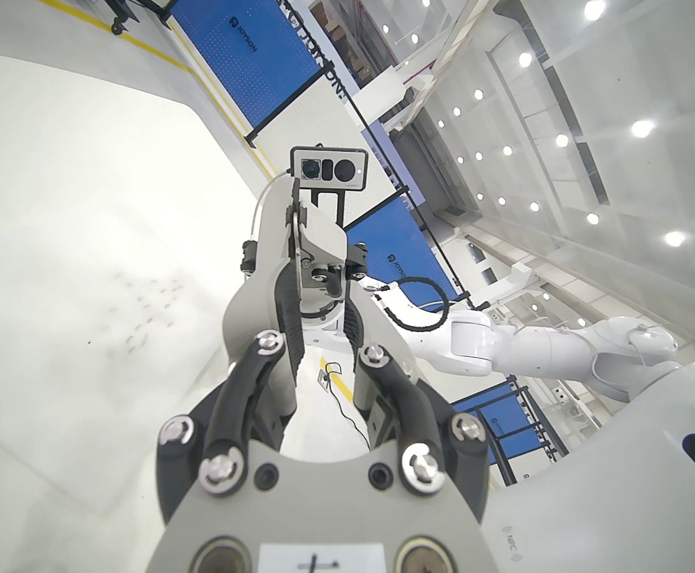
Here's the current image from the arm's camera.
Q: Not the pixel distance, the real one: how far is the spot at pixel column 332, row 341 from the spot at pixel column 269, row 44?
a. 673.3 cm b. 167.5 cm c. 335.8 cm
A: c
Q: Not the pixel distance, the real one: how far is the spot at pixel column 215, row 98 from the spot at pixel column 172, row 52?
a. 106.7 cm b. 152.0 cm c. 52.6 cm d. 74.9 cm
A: c
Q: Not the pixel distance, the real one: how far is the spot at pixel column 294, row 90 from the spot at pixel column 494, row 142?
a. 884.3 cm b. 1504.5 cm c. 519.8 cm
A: c
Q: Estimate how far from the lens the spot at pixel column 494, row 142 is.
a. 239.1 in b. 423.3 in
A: a
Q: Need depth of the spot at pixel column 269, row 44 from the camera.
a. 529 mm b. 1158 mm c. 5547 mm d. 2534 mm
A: d
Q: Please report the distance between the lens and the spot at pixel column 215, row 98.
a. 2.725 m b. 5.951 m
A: a
